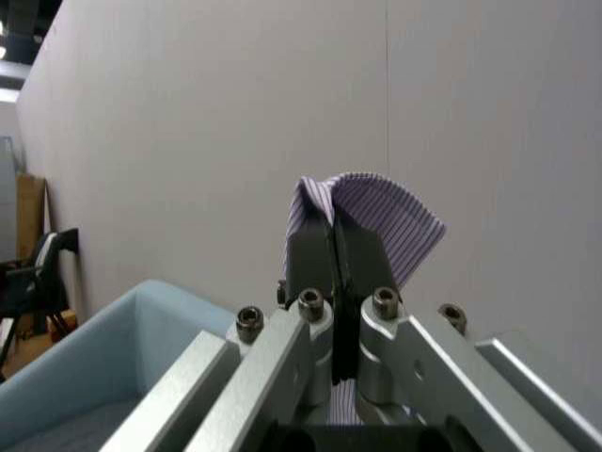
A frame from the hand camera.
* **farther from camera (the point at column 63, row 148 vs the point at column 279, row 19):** point at column 63, row 148
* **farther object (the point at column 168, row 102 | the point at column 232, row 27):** point at column 168, row 102
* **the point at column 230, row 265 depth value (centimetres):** 103
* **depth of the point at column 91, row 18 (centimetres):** 178
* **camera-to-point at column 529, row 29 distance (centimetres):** 44
